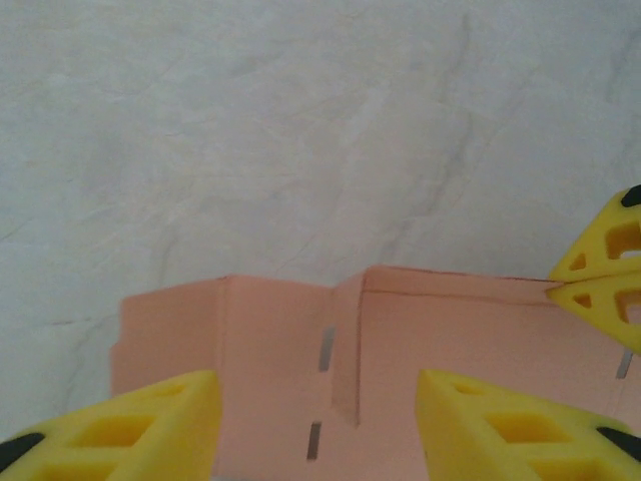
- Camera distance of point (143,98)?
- Around 0.246 meters.
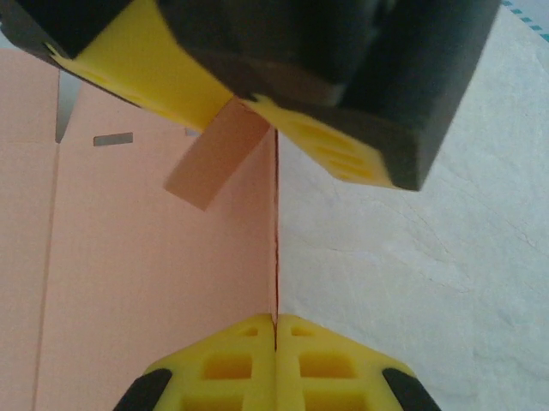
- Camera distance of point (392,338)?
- Around 0.190 meters.
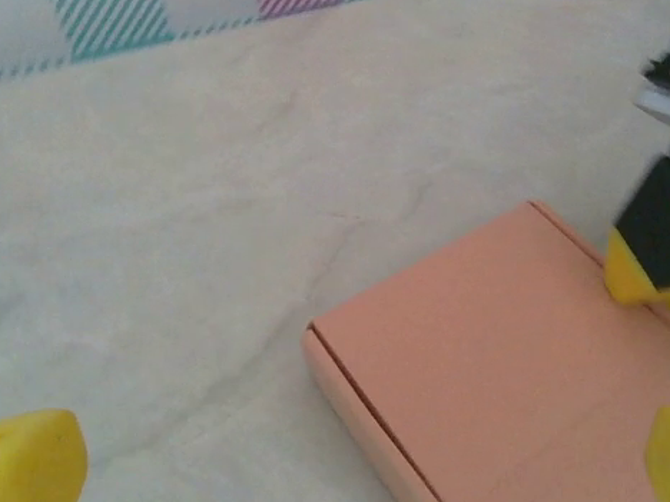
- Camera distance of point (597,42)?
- Around 0.492 meters.
